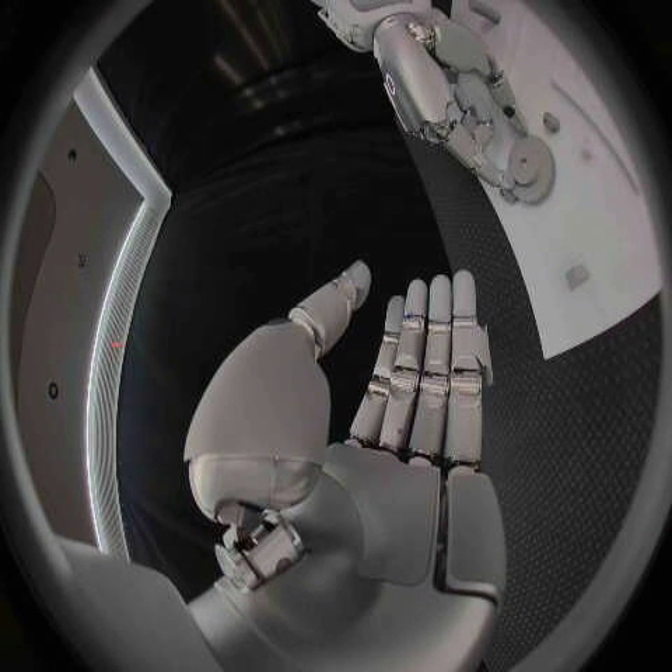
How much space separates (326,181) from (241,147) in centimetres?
90.3

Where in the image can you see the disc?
(529, 168)

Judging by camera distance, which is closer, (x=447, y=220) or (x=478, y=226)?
(x=478, y=226)

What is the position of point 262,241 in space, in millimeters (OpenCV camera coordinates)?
(-350, -346, 790)

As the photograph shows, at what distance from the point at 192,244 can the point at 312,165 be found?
80.6 cm

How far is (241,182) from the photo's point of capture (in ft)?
3.293

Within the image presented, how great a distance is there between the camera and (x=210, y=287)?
0.764m

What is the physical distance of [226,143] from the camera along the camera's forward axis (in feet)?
3.303

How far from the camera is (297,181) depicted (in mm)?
884

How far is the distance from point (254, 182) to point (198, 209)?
1.556ft

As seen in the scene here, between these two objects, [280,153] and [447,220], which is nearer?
[447,220]

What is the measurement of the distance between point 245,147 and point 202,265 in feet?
2.941

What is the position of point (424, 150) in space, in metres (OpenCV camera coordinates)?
(0.218, -0.380, 0.369)

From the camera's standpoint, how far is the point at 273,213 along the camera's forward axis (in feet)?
2.754

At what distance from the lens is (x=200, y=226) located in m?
0.943

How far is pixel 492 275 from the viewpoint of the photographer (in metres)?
0.226

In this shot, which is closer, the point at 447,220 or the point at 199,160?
the point at 447,220

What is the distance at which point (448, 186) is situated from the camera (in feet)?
1.006
